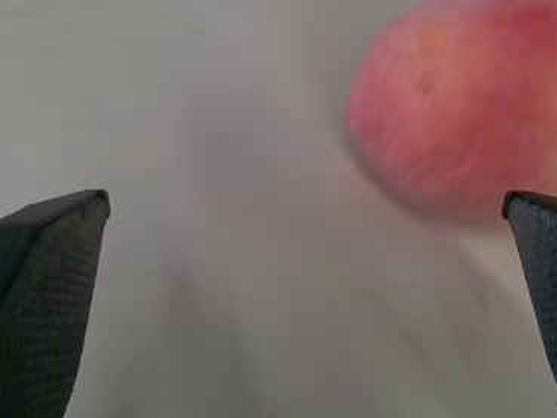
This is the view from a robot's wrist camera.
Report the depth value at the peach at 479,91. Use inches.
~5.4 in
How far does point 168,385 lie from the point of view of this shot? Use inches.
~5.2 in
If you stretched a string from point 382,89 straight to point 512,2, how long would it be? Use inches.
~1.4 in
